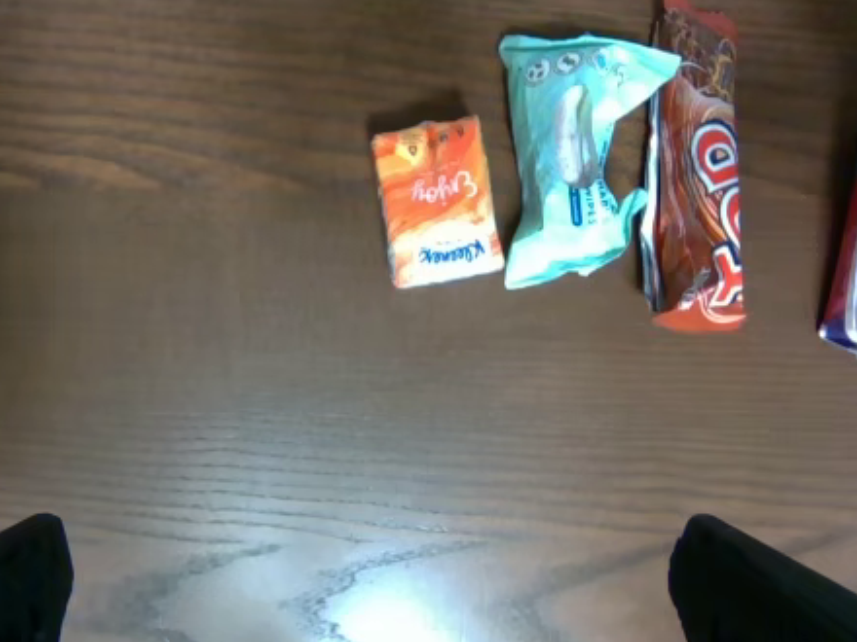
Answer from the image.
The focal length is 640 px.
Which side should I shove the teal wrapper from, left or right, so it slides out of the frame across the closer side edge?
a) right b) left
b
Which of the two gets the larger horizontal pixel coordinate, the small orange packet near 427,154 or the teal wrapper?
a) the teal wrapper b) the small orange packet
a
